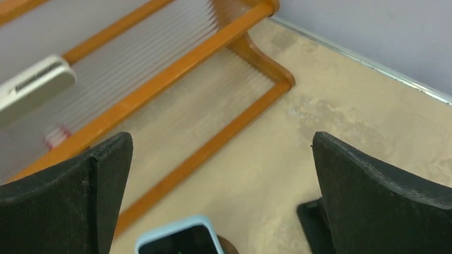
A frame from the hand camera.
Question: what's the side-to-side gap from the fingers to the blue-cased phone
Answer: left by 4.4 cm

